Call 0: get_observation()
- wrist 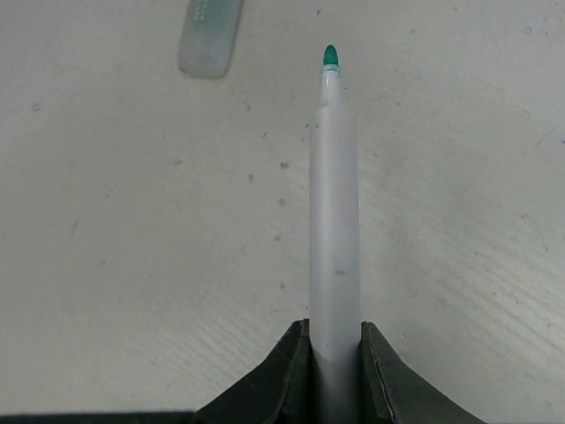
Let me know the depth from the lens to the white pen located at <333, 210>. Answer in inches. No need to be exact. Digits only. 5
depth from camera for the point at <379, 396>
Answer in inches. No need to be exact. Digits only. 3
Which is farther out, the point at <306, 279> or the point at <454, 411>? point at <306, 279>
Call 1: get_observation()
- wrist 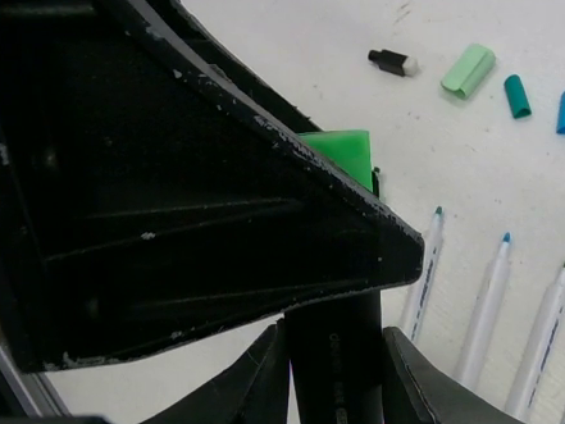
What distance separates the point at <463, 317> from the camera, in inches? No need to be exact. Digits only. 12
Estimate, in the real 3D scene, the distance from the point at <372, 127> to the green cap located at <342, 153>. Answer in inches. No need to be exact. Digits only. 11
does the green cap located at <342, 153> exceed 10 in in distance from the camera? Nope.
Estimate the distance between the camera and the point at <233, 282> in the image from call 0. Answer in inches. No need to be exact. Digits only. 8
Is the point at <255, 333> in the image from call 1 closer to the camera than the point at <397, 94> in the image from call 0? Nope.
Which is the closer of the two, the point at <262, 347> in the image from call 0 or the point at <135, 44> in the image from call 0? point at <262, 347> in the image from call 0
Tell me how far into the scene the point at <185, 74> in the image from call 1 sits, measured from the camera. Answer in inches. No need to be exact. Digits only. 3
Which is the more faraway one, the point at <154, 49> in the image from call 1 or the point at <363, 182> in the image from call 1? point at <363, 182> in the image from call 1
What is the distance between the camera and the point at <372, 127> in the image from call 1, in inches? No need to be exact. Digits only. 15
